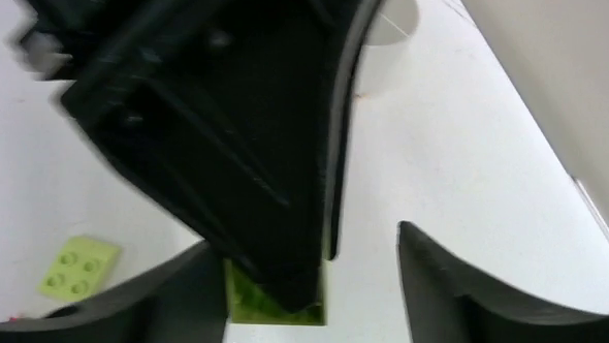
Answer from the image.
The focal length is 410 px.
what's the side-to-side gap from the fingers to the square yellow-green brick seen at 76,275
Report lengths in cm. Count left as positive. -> 17.2
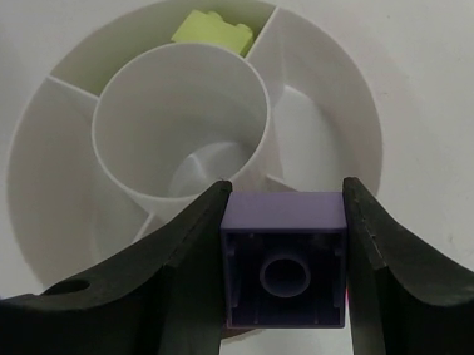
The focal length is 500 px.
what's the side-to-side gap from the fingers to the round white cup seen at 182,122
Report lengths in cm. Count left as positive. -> 5.1
